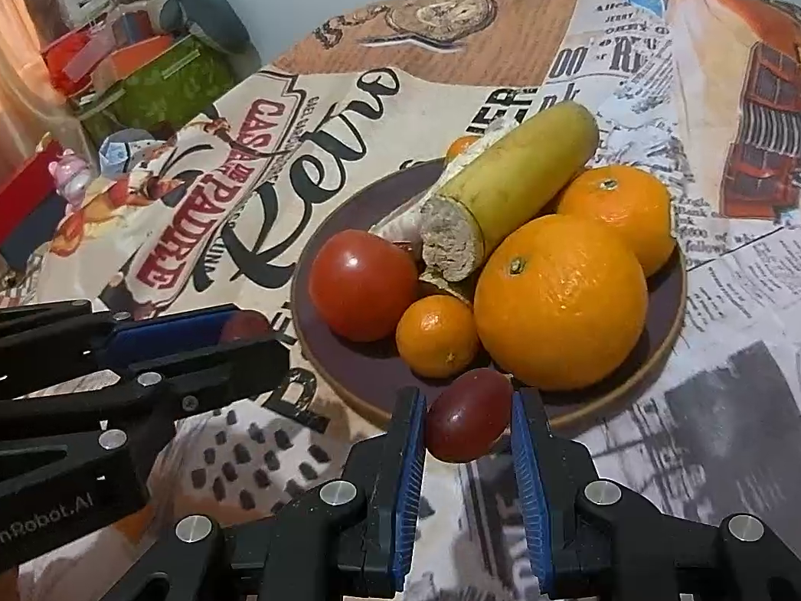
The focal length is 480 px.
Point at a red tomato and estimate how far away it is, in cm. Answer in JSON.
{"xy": [363, 282], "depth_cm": 19.1}
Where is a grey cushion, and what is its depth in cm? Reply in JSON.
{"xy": [169, 3], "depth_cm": 109.6}
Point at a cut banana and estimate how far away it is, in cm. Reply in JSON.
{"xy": [514, 178], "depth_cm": 18.8}
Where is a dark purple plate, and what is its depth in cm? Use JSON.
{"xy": [670, 309], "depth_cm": 19.2}
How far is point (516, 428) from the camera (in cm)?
11.0
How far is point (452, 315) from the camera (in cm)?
18.5
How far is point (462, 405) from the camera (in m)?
0.113
